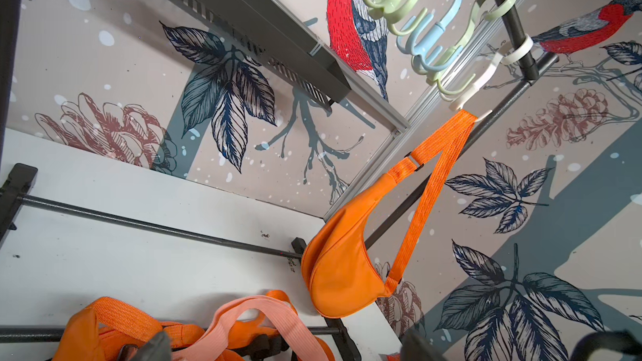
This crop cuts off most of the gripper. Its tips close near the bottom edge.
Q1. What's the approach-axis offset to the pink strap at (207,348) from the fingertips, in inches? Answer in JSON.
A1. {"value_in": 5.9}

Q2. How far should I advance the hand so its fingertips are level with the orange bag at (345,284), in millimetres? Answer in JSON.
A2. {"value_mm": 289}

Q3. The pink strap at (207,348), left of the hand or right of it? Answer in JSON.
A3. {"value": "left"}

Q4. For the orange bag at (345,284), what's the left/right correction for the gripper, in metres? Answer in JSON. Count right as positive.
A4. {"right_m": 0.109}

